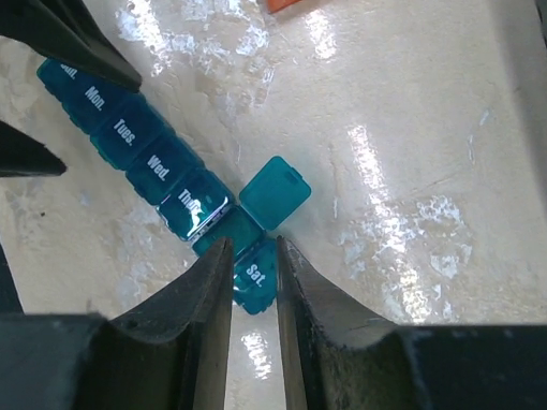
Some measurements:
Operator: From where this photo was taken, how far away is the spot at (x=231, y=132)?
Robot: Roughly 26.2 centimeters.
Operator: From where this photo was taken, how far away is the spot at (x=272, y=58)?
Robot: Roughly 25.7 centimeters.
Operator: From where this photo was taken, how far away is the spot at (x=461, y=149)?
Robot: Roughly 24.6 centimeters.
